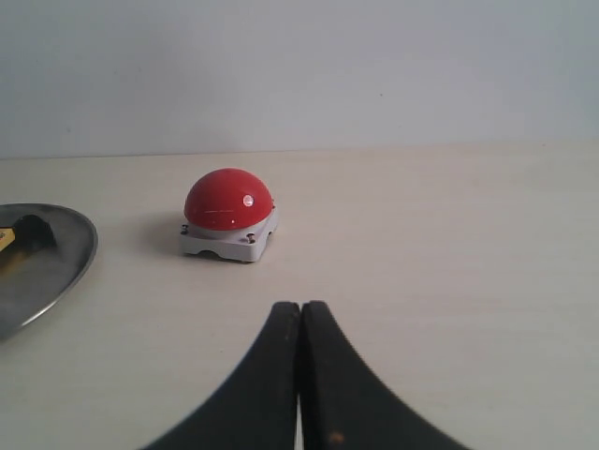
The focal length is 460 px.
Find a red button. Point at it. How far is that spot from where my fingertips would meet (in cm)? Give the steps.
Where the fingertips would meet: at (303, 337), depth ≈ 12.0 cm
Red button: at (229, 199), depth ≈ 44.4 cm
Forward = object depth − fingertip depth = 44.4 − 12.0 = 32.4 cm
Right of the fingertips ≈ -6.7 cm
Down from the fingertips ≈ -4.2 cm
Distance = √(forward² + right² + down²) = √(32.4² + (-6.7)² + (-4.2)²) = 33.4 cm
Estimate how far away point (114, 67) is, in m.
0.631
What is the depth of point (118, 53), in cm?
62.1
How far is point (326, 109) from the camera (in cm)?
65.4
